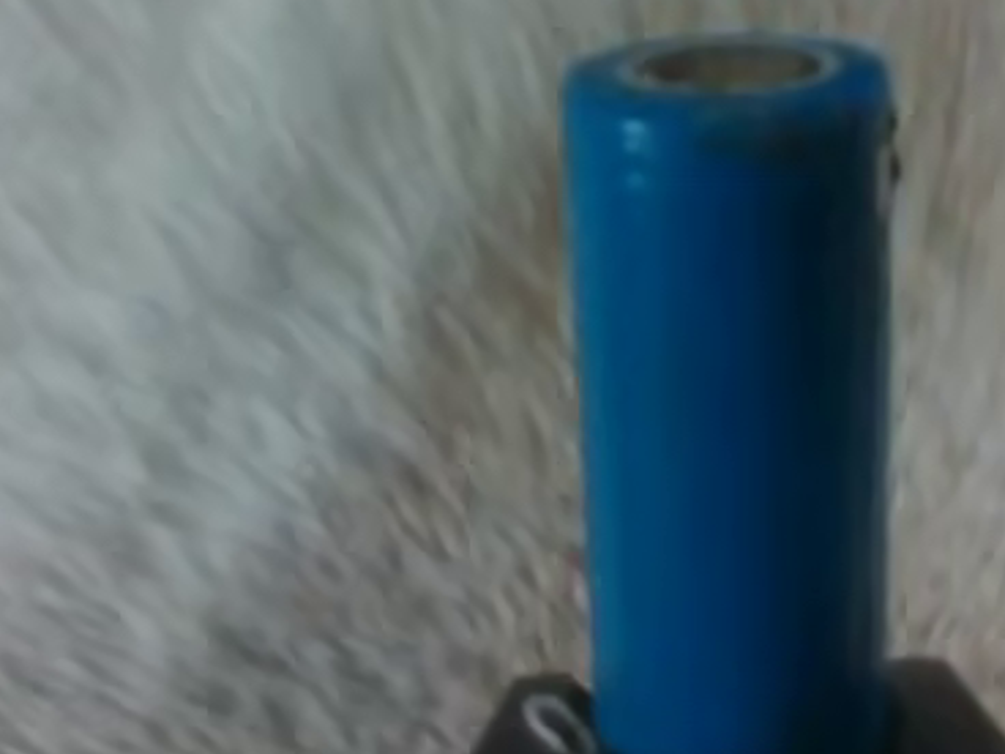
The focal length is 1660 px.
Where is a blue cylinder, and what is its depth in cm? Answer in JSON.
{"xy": [727, 157], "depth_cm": 7.2}
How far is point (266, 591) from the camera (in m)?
0.19
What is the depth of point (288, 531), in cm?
18.6
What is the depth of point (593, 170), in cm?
7.7
